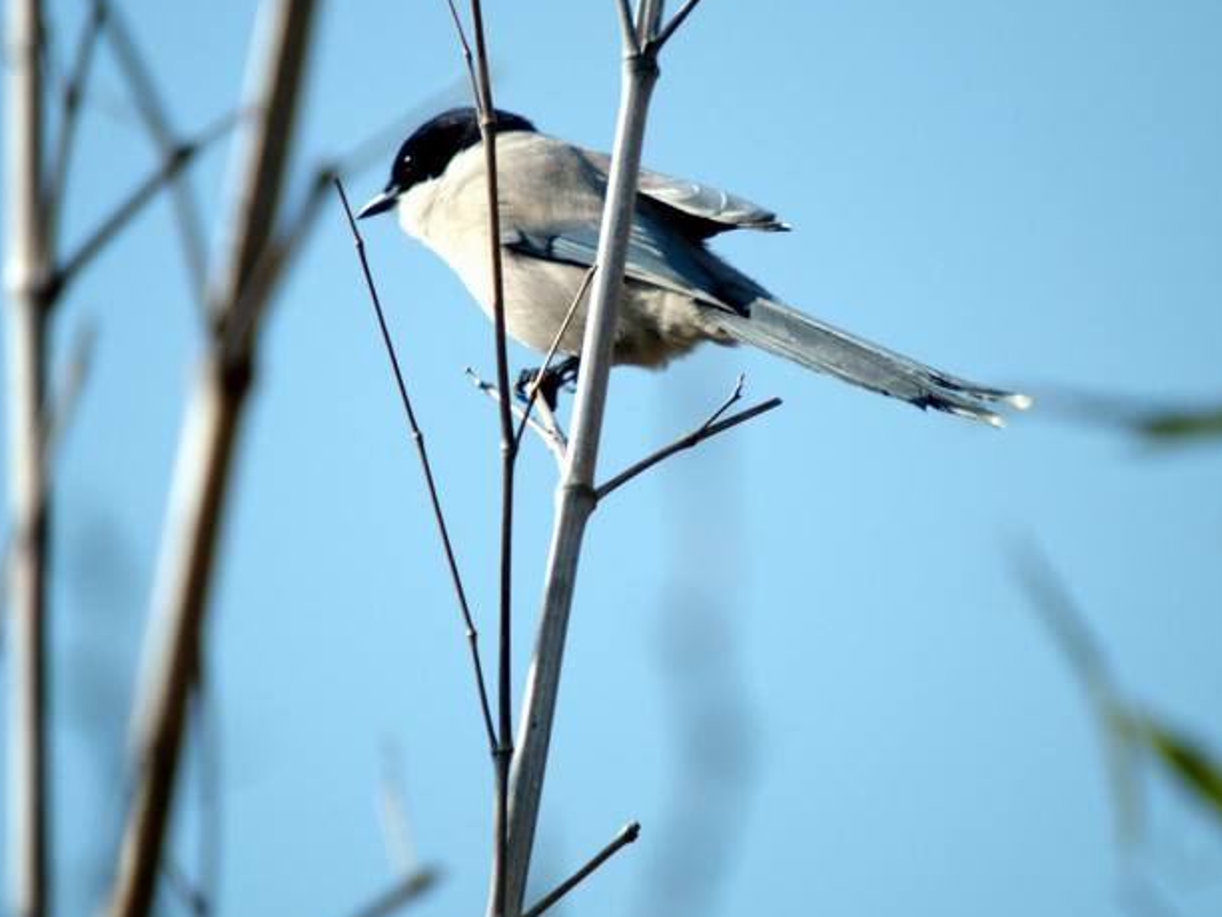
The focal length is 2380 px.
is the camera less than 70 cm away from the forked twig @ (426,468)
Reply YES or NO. NO
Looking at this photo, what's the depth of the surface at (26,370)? The camera sees the surface at (26,370) at a depth of 85.4 cm.
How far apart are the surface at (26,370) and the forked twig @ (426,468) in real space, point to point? The estimated distance from the forked twig @ (426,468) to the surface at (26,370) is 31.2 cm.
